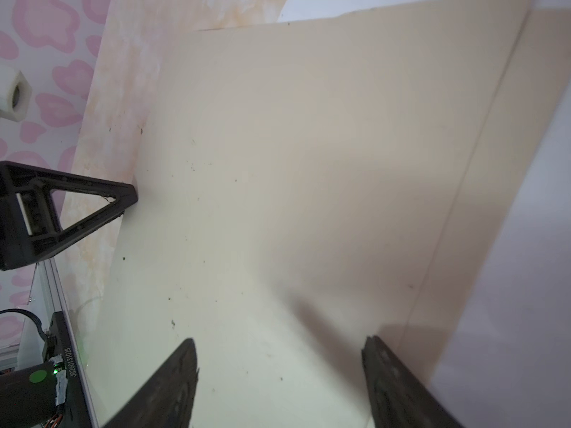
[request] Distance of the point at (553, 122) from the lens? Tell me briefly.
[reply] From the lens, the point at (553, 122) is about 73 millimetres away.
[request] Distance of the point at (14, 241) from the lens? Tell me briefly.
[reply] From the lens, the point at (14, 241) is about 154 millimetres away.
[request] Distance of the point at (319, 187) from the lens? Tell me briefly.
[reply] From the lens, the point at (319, 187) is about 115 millimetres away.
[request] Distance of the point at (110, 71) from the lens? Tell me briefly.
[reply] From the lens, the point at (110, 71) is about 321 millimetres away.
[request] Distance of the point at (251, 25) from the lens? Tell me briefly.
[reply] From the lens, the point at (251, 25) is about 157 millimetres away.
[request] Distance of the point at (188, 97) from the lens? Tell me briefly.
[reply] From the lens, the point at (188, 97) is about 192 millimetres away.
